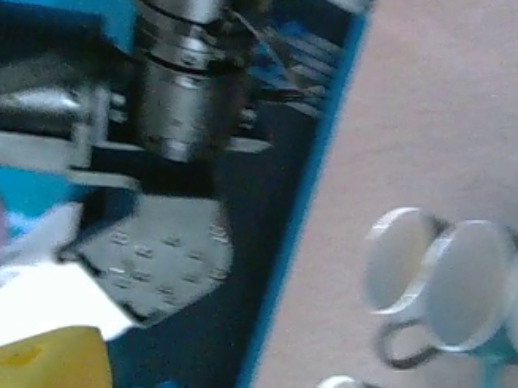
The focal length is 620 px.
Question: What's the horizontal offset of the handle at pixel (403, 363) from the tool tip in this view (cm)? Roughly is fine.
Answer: Right 5 cm

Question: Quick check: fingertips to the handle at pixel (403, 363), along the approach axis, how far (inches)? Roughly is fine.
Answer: 10 in

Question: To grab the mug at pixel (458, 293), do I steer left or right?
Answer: Right

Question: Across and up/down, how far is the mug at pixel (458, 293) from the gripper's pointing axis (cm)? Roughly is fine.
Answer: Right 9 cm / down 21 cm

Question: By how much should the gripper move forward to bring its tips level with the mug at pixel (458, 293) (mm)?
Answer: 256 mm

